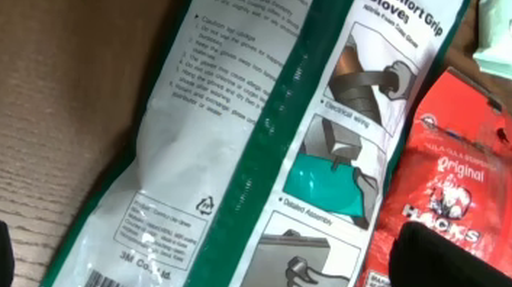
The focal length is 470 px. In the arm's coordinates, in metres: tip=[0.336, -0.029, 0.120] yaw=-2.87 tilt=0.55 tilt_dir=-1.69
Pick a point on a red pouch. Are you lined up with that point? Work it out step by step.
Red pouch: pixel (470, 205)
Spot straight below the gripper: (139, 177)
Error right in the image ≈ 0.152 m
Error up in the image ≈ -0.016 m
Image right, in the arm's axes = (cos(yaw), sin(yaw)) = (cos(-2.87), sin(-2.87)) = (-0.963, -0.268)
Image up, in the arm's axes = (-sin(yaw), cos(yaw)) = (0.268, -0.963)
Move = error right · image right + error up · image up = 0.152 · (-0.963, -0.268) + (-0.016) · (0.268, -0.963) = (-0.151, -0.025) m
New position = tip + move = (0.336, -0.029) + (-0.151, -0.025) = (0.185, -0.054) m
Length of the move = √((-0.151)² + (-0.025)²) = 0.153 m
Lined up (within 0.02 m)? 0.153 ≥ 0.02, so no
